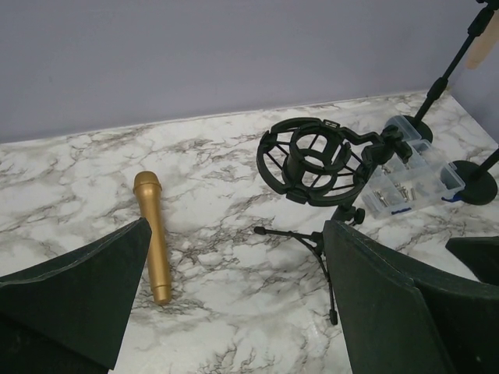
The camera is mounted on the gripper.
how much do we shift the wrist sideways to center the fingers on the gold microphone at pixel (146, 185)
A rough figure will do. Left by 18 cm
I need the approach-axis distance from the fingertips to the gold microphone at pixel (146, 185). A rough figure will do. 27 cm
